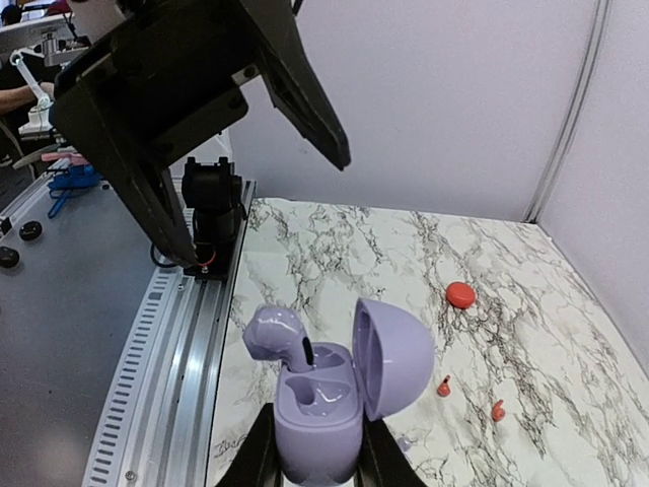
Of the surface at [505, 322] and the surface at [401, 223], the one farther from the camera is the surface at [401, 223].
Comparing how far the surface at [482, 139] and the surface at [169, 424] are from the camera, the nearer is the surface at [169, 424].
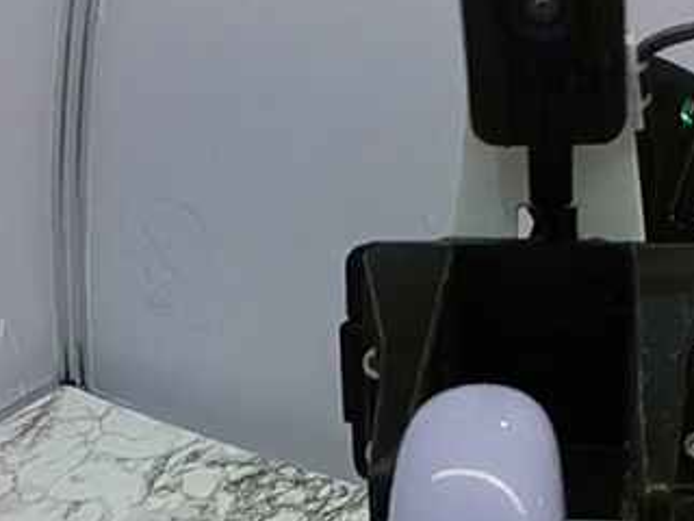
Of the surface at [467, 231] and the surface at [183, 387], the one farther from the camera is the surface at [183, 387].
Comparing how far the surface at [55, 85] and the surface at [621, 122] are from the camera, the nearer is the surface at [621, 122].
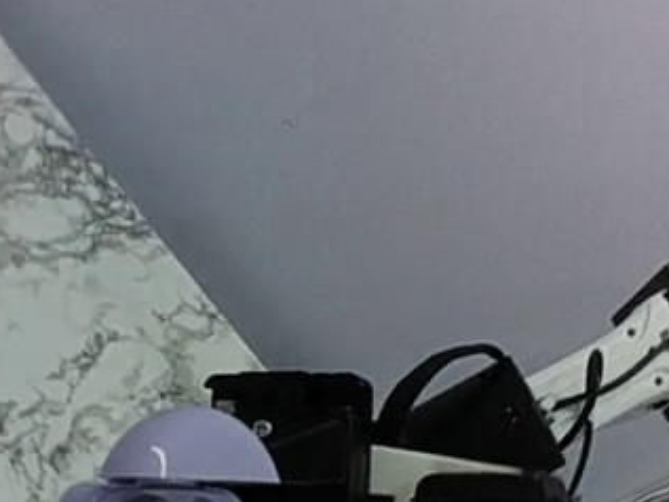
Of the surface at [347, 380] and the surface at [51, 30], the one farther from the camera is the surface at [51, 30].
Comparing how far the surface at [429, 249] and the surface at [461, 401] are from the camera, the nearer is the surface at [461, 401].
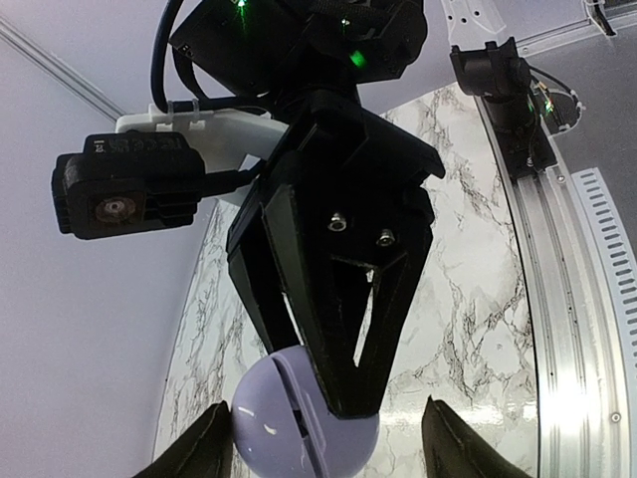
Of the surface at [422, 92] and the surface at [315, 86], the one farther from the camera is the surface at [422, 92].
Comparing how far the surface at [207, 414] and the surface at [68, 275] are from the camera, the nearer is the surface at [207, 414].
